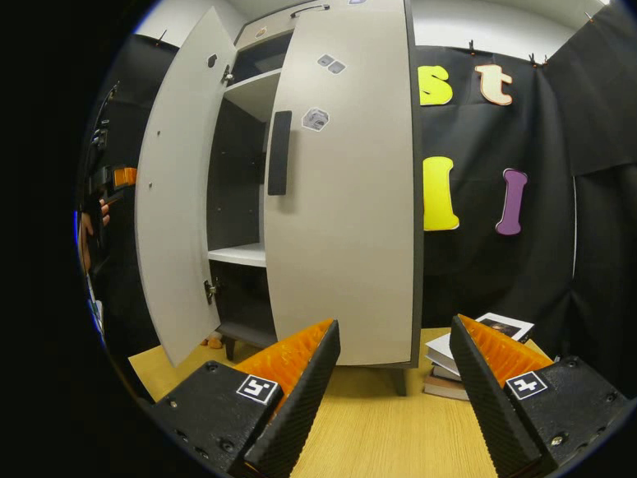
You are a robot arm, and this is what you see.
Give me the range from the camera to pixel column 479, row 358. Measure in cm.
Approximately 8.1 cm.
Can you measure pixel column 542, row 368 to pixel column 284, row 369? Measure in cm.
Approximately 11.1 cm.
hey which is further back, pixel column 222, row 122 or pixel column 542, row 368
Pixel column 222, row 122.
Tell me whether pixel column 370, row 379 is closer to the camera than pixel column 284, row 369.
No.
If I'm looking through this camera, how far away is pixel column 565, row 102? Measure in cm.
Approximately 44.9 cm.
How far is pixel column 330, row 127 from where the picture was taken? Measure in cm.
Approximately 32.8 cm.
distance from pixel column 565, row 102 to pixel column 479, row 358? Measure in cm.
Approximately 124.9 cm.
